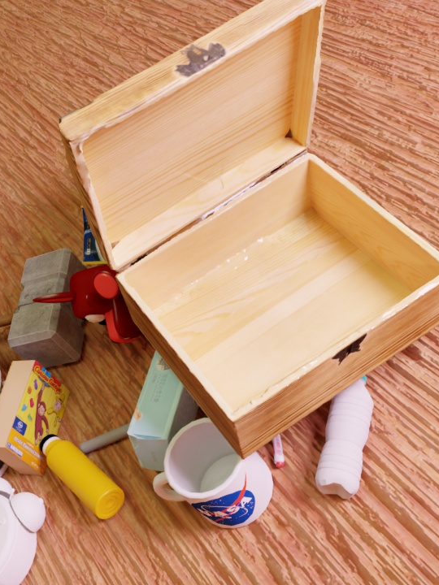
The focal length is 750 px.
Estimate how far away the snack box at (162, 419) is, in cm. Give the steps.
Opposite edges: (174, 374), (142, 468)
True span: about 12.0 cm
Span in the image = sqrt((174 - 142)^2 + (468 - 374)^2) = 99 px
Distance from the camera = focal length * true span / span in the image = 750 * 12.0 / 99 = 90.9 cm
